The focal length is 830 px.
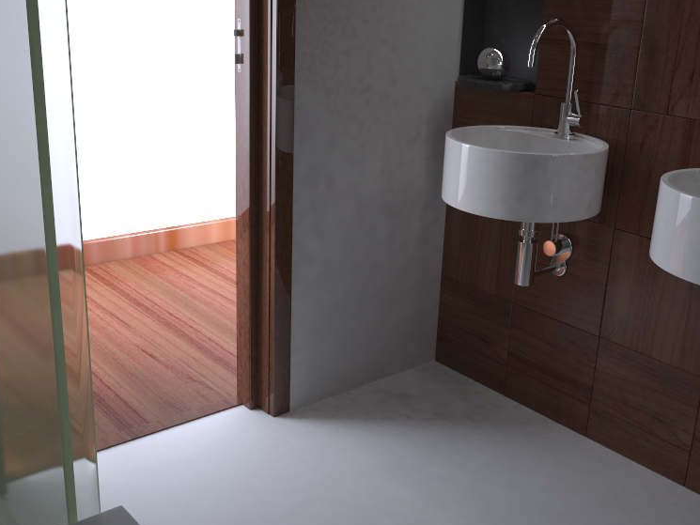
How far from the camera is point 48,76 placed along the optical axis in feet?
3.49

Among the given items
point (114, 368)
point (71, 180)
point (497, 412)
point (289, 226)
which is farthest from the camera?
point (114, 368)

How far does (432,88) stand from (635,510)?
1.32 m

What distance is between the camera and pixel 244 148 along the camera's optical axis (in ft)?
7.46

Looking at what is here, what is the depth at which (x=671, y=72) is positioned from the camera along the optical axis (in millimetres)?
1997

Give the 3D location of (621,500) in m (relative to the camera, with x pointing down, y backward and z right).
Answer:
(0.61, -2.12, 0.70)

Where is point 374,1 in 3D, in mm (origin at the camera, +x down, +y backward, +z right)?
(-719, -2285, 68)

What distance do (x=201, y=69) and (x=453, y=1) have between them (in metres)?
1.63

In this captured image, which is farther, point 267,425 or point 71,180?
point 267,425

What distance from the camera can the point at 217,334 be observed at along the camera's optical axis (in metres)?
3.01

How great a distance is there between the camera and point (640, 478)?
7.26 feet

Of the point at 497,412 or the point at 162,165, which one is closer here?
the point at 497,412

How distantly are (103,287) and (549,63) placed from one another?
203 cm

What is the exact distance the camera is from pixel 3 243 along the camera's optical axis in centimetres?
109

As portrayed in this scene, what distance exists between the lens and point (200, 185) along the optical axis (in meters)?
3.93

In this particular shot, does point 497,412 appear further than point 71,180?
Yes

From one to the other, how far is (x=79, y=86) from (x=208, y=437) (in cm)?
178

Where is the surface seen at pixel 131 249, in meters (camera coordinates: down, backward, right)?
(-0.06, -3.77, -0.98)

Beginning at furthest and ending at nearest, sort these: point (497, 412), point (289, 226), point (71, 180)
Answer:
point (497, 412), point (289, 226), point (71, 180)

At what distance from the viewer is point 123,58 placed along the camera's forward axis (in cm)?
353

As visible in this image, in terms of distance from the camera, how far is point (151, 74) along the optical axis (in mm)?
3627

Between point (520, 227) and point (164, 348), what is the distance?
1.33 m

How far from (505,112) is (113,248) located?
2.01 meters
